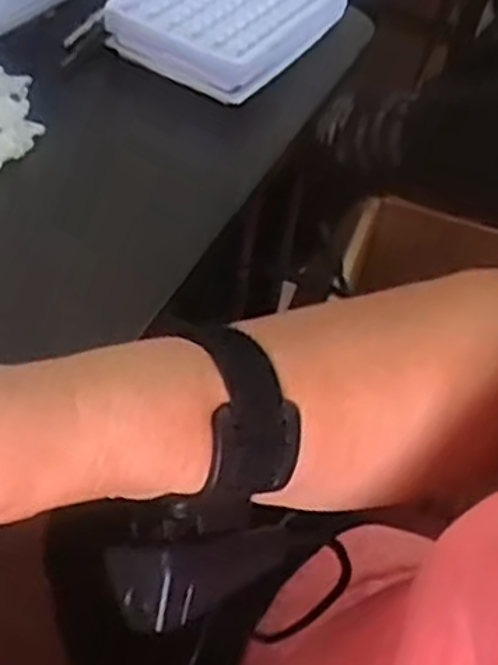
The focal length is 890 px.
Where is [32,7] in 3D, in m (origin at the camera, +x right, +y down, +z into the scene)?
(-0.136, -0.198, 0.573)

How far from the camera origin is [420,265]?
77.7 centimetres

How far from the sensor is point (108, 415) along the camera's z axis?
25.5 cm

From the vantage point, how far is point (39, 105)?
20.50 inches

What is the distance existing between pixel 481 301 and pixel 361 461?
8.1cm

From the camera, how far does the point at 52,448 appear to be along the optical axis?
0.243 m

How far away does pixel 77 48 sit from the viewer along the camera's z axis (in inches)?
21.66

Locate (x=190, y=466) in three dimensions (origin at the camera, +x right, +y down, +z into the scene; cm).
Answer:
(-1.9, 4.4, 28.4)

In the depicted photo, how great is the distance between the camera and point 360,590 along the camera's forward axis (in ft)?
1.737

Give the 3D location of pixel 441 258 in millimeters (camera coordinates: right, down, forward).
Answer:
(157, -58, 773)

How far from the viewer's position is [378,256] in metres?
0.773

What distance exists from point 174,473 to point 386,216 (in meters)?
0.508

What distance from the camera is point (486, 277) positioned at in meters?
0.381

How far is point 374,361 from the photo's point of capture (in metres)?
0.325
